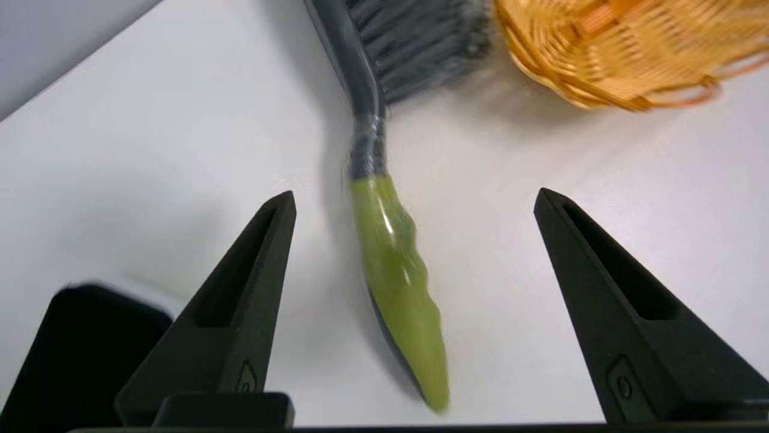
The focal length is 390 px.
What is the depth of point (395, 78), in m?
0.19
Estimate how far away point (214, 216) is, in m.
0.20
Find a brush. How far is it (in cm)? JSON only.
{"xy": [404, 46], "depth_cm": 18.1}
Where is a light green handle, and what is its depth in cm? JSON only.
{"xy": [393, 265], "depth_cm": 17.6}
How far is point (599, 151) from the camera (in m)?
0.21
